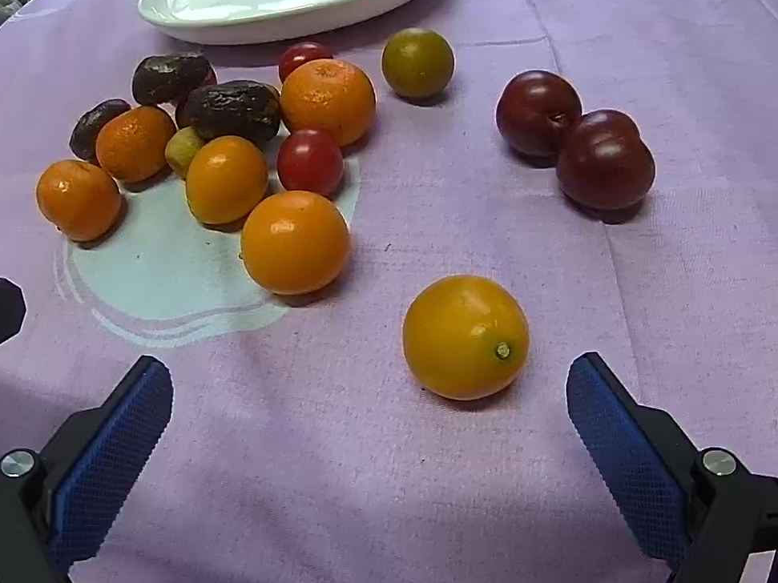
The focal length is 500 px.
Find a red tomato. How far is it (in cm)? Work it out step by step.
Pixel: (308, 164)
Edges: (277, 155), (343, 167)
Apparent size = sqrt((343 - 277)**2 + (167 - 155)**2) = 67 px
Actual size ~ 2.8 cm
Depth = focal length * actual size / apparent size = 500 * 2.8 / 67 = 20.9 cm
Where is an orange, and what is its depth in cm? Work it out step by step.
Pixel: (295, 243)
Edges: (241, 243), (349, 243)
Apparent size = 349 - 241 = 108 px
Actual size ~ 3.9 cm
Depth = focal length * actual size / apparent size = 500 * 3.9 / 108 = 18.1 cm
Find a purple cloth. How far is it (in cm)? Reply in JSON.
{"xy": [326, 536], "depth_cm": 12.3}
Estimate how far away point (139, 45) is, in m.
0.358
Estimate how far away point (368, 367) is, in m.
0.160
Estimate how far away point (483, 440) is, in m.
0.138
